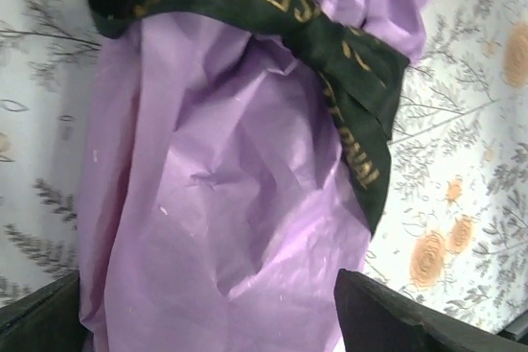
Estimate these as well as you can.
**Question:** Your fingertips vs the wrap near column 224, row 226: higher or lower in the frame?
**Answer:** The fingertips are lower in the frame.

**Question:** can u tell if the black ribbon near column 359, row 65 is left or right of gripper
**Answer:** Easy: right.

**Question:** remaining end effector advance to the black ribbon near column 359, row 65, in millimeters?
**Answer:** 54 millimeters forward.

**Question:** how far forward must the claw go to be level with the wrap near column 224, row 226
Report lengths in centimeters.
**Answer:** 1.1 centimeters more.

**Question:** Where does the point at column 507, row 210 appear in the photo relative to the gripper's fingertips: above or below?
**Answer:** The point at column 507, row 210 appears above the gripper's fingertips in the photo.

